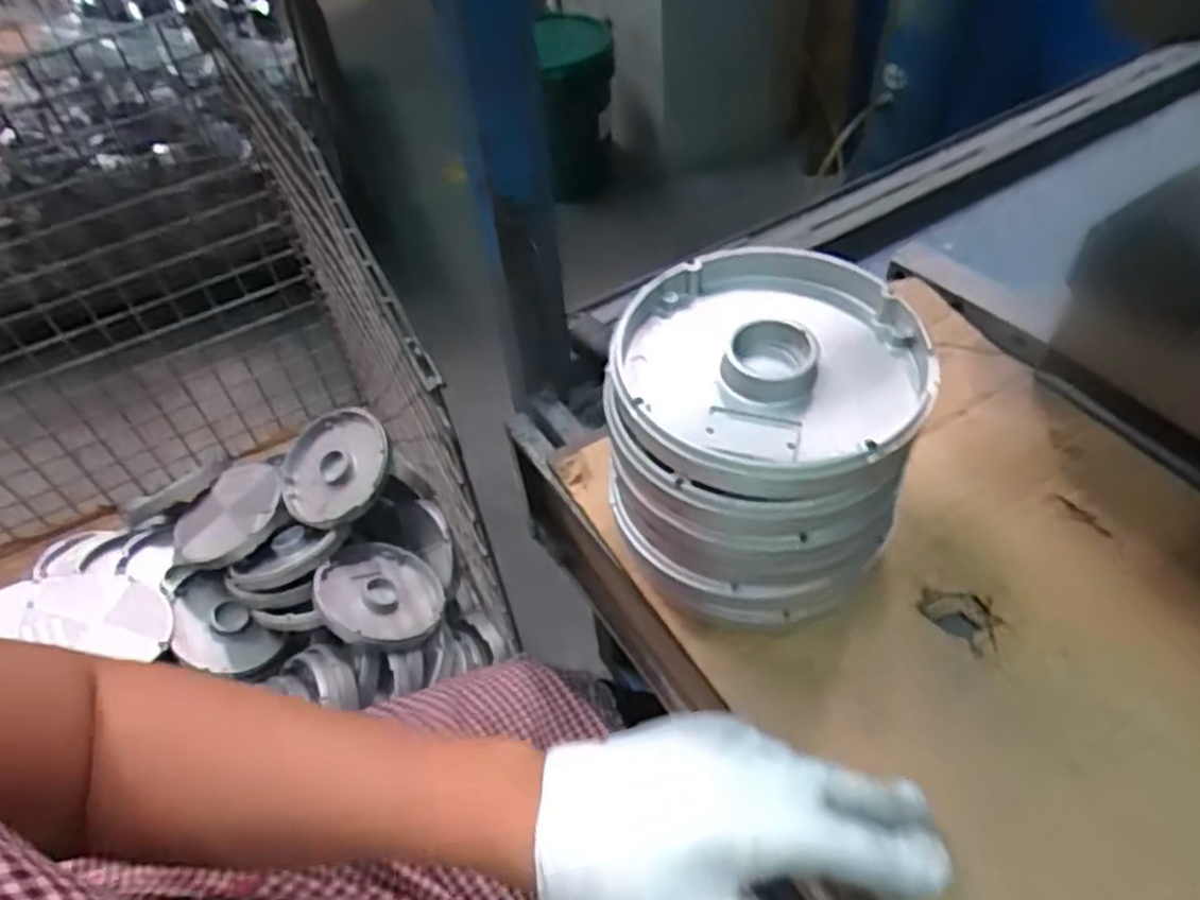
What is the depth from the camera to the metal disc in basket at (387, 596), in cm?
89.4
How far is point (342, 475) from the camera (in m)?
0.909
